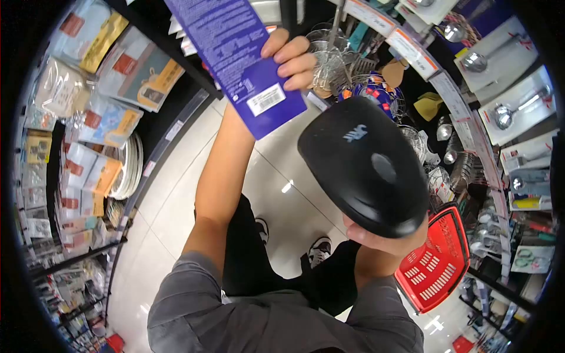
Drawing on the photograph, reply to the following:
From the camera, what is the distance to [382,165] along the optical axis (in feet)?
0.292

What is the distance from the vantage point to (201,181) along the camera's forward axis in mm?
277

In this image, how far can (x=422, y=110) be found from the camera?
1.724 feet

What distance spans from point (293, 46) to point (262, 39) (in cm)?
3.4

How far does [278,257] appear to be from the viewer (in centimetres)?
74.9

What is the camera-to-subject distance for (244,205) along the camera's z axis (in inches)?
18.92

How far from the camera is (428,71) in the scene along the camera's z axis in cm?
19.4

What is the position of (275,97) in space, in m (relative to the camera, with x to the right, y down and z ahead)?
(-0.015, -0.089, 0.189)

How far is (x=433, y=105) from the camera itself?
1.541ft

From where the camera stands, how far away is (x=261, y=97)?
182 millimetres

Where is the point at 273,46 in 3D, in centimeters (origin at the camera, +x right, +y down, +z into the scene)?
(-1.5, -13.2, 14.8)

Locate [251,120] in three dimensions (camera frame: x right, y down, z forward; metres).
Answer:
(-0.042, -0.063, 0.193)

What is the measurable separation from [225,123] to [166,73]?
486 millimetres

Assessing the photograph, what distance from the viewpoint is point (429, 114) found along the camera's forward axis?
1.692 ft
